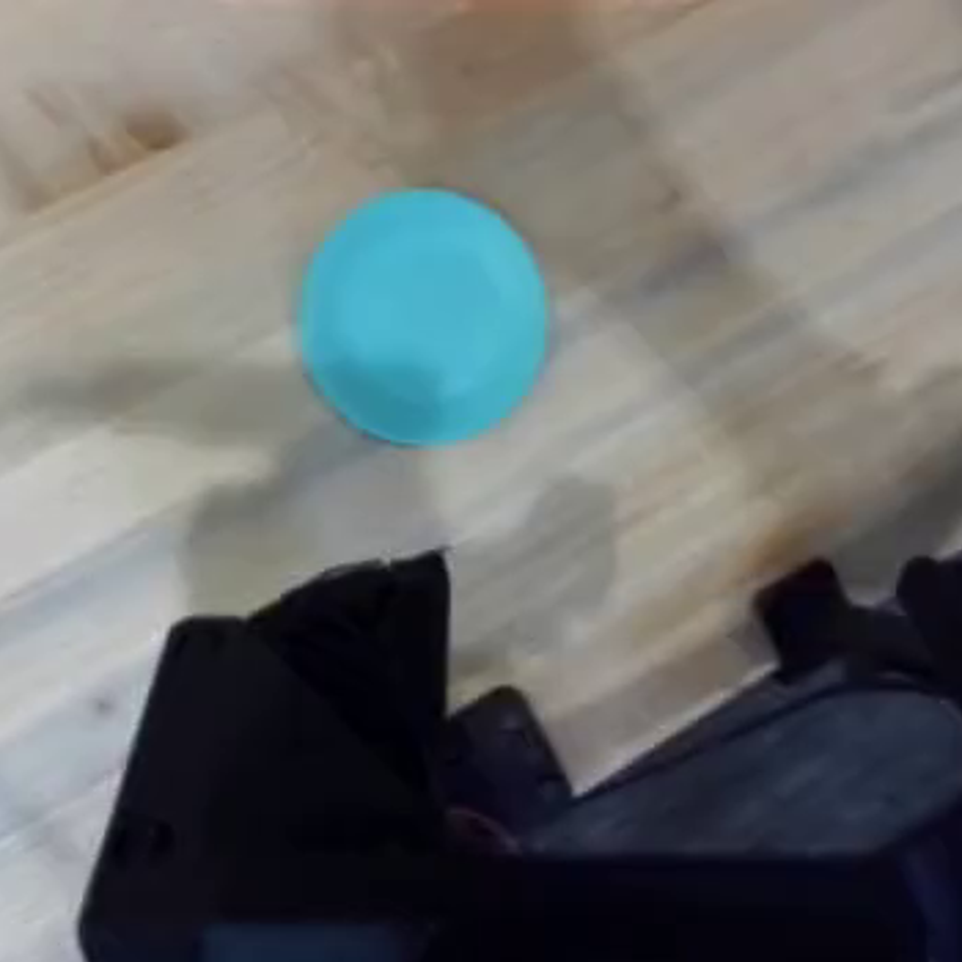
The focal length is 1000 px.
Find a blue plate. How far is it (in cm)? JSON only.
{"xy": [421, 317], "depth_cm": 45.8}
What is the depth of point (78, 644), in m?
0.44
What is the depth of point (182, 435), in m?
0.44
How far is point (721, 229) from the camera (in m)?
0.49
